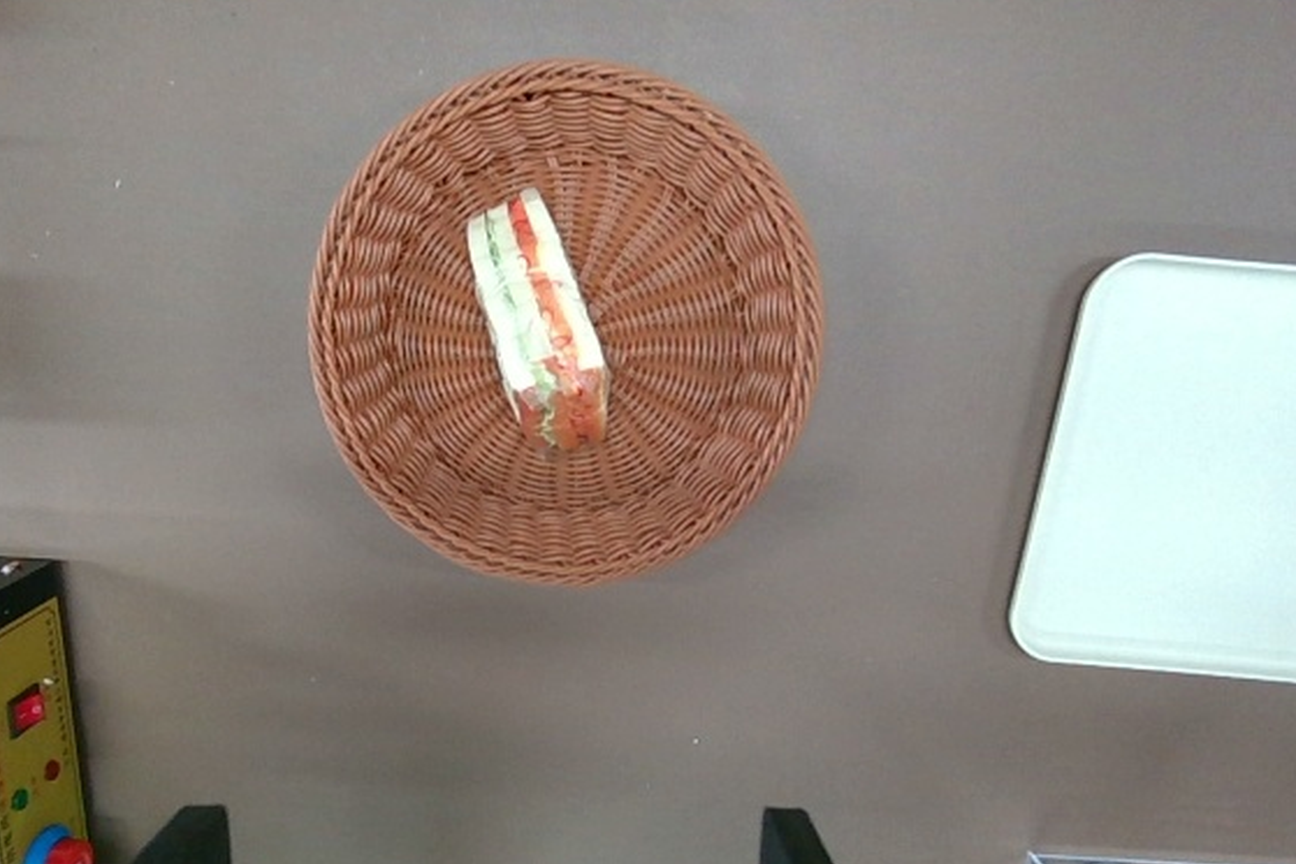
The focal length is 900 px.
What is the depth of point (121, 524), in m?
0.611
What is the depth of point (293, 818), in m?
0.670
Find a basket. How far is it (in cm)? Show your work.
Position in the image: (680, 221)
Endpoints: (566, 61), (566, 582)
Apparent span = 582 - 61 = 521 px
True span ~ 29.1 cm
Depth = focal length * true span / apparent span = 900 * 29.1 / 521 = 50.3 cm
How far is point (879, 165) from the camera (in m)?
0.534
